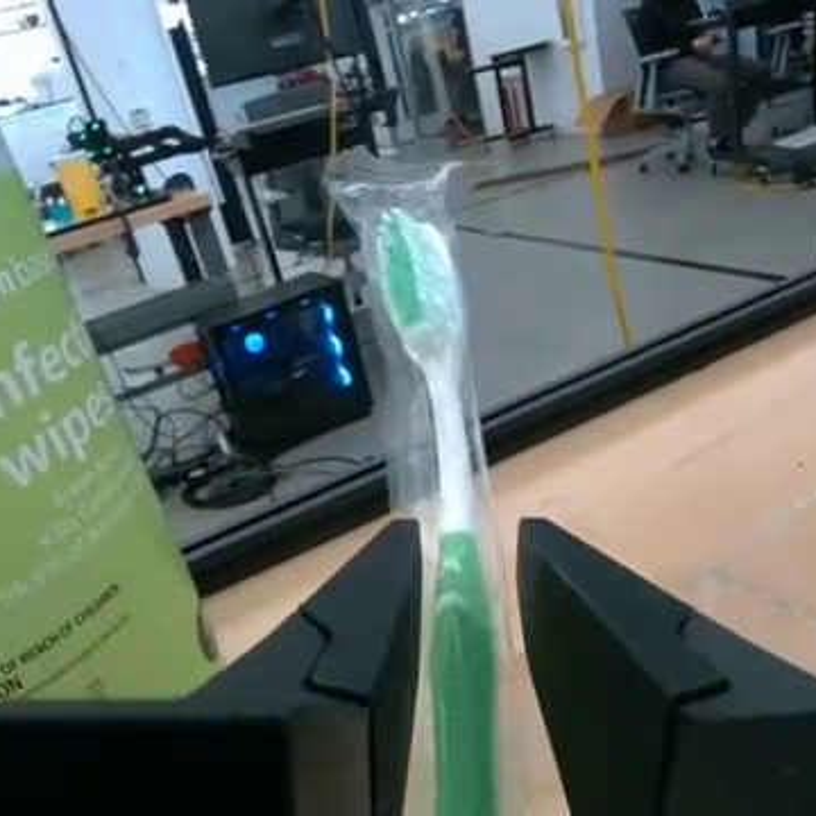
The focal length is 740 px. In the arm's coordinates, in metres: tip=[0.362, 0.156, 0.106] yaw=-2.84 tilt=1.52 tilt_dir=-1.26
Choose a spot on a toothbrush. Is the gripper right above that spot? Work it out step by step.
Toothbrush: at (459, 581)
Spot straight below the gripper: (467, 561)
Gap right in the image ≈ -0.002 m
Gap up in the image ≈ -0.004 m
Image right, in the arm's axes = (cos(yaw), sin(yaw)) = (cos(-2.84), sin(-2.84)) = (-0.955, -0.297)
Image up, in the arm's axes = (-sin(yaw), cos(yaw)) = (0.297, -0.955)
Move = gap right × image right + gap up × image up = -0.002 × (-0.955, -0.297) + (-0.004) × (0.297, -0.955) = (0.001, 0.004) m
Target = tip + move = (0.362, 0.156) + (0.001, 0.004) = (0.363, 0.160) m
Distance to move = √(0.001² + 0.004²) = 0.004 m
Lined up (within 0.02 m)? 0.004 < 0.02, so yes
